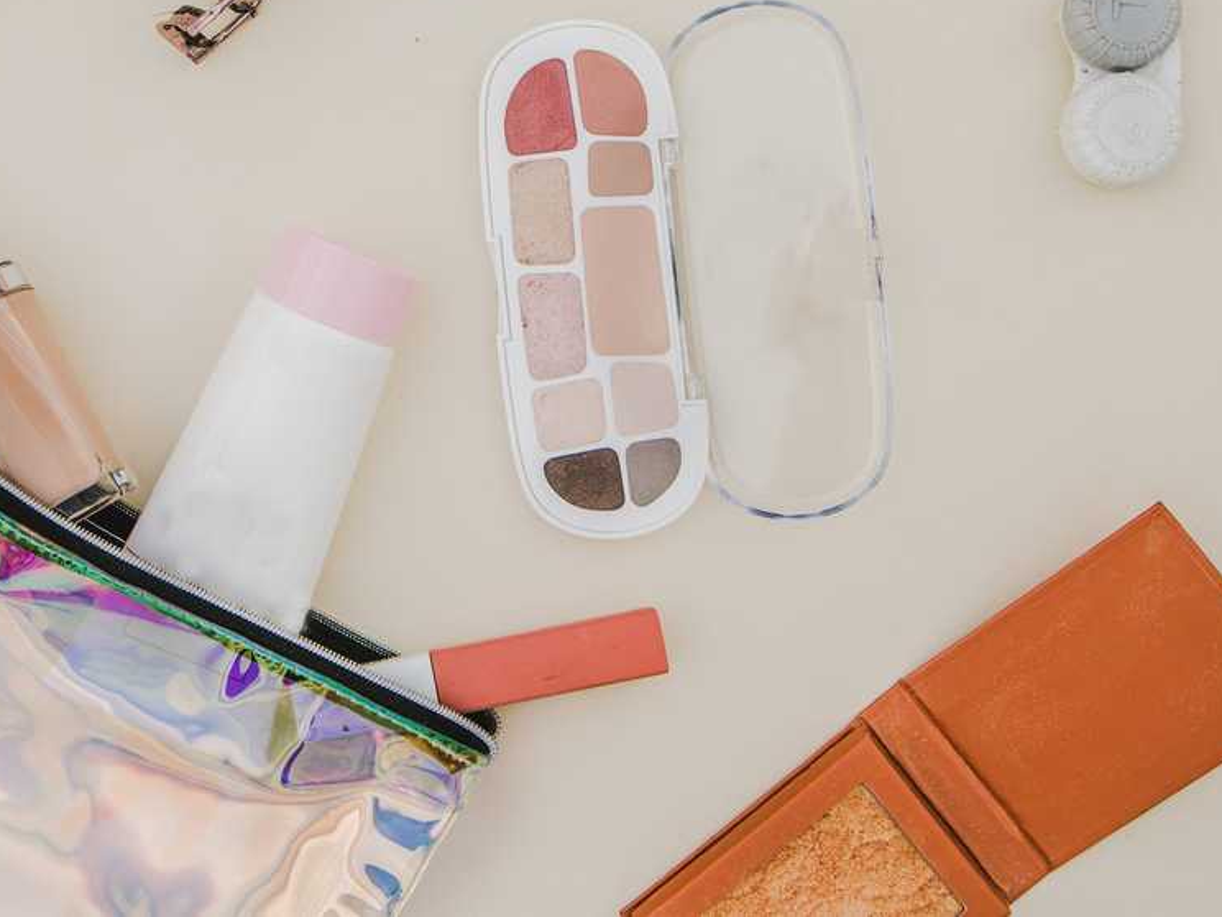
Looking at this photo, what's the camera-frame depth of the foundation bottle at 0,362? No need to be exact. about 42 cm
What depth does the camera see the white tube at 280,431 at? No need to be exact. about 43 cm
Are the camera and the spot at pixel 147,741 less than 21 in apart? yes
